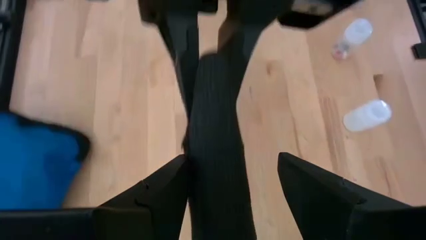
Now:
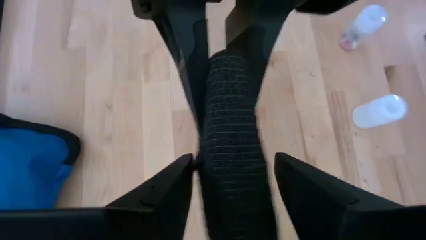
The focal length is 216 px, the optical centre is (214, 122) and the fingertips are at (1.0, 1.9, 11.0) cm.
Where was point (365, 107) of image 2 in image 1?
[355, 111]
